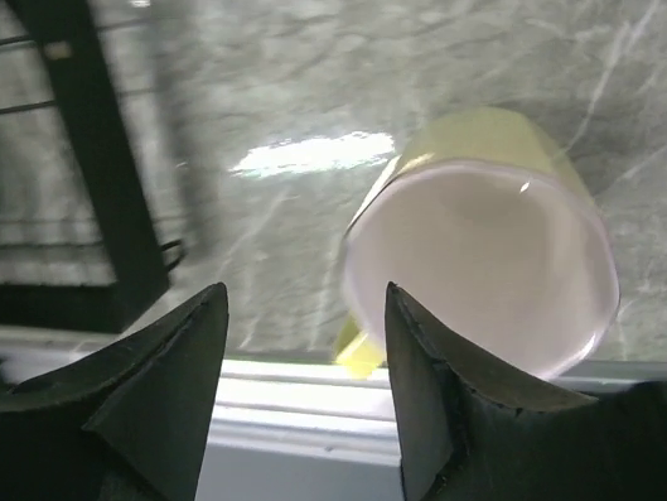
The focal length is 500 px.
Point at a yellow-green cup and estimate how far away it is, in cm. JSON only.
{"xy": [481, 221], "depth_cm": 24.8}
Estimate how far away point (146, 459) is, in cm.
8.3
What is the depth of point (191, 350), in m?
0.108
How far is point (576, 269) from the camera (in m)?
0.156
